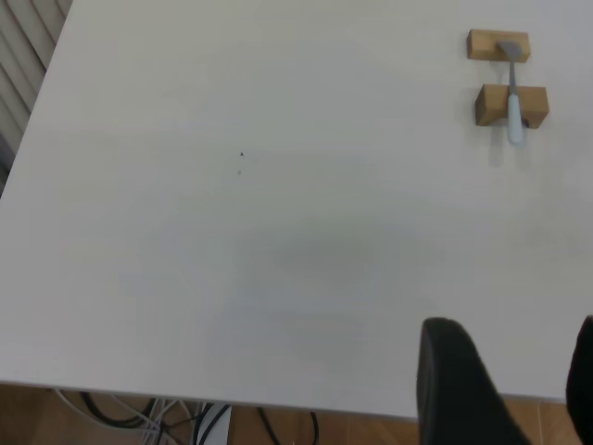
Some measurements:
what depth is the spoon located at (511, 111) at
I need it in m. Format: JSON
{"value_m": 0.54}
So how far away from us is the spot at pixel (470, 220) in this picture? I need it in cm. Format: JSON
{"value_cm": 53}
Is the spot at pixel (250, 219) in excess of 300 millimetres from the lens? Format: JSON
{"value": true}
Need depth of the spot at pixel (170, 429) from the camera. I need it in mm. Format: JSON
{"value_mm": 1189}
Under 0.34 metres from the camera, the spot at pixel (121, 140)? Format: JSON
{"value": false}
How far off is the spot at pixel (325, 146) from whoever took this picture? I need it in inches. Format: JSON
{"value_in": 22}
